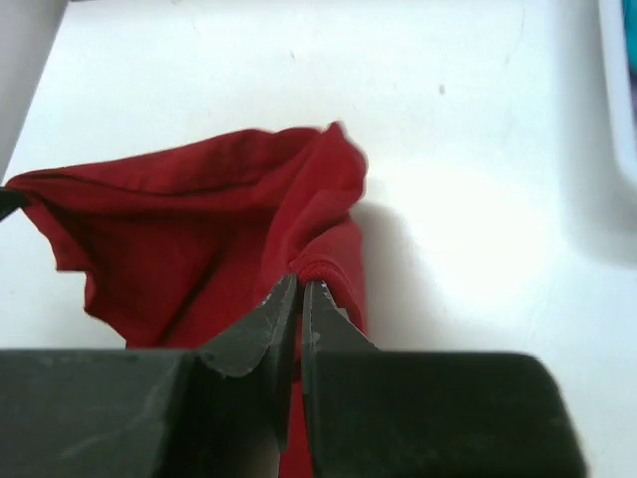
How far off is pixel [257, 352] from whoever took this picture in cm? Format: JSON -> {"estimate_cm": 7.8}
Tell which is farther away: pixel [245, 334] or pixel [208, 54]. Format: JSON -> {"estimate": "pixel [208, 54]"}
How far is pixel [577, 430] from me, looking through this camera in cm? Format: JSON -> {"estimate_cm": 32.8}
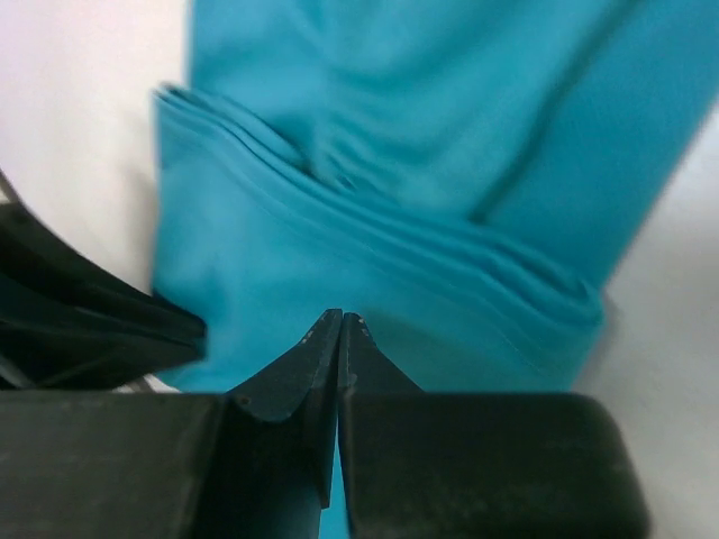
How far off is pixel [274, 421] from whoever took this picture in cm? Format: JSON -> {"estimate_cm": 4.8}
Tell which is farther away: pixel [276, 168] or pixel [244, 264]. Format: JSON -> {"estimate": "pixel [244, 264]"}
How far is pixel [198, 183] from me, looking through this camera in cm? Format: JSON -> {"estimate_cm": 24.1}
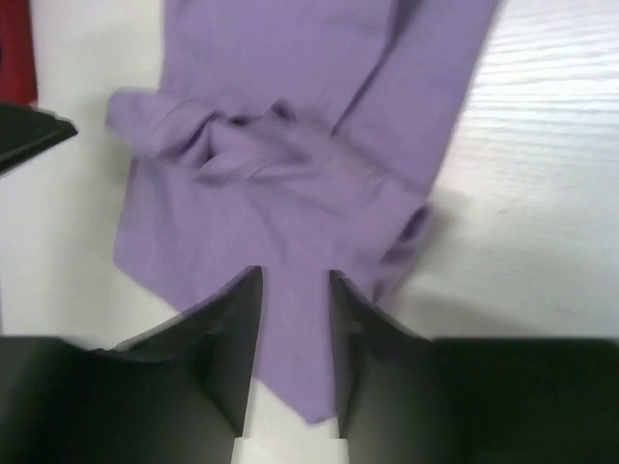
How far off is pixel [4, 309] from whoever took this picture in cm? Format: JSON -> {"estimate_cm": 65.9}
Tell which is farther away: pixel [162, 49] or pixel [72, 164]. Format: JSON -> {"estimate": "pixel [72, 164]"}
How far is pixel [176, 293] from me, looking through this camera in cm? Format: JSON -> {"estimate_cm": 36.2}
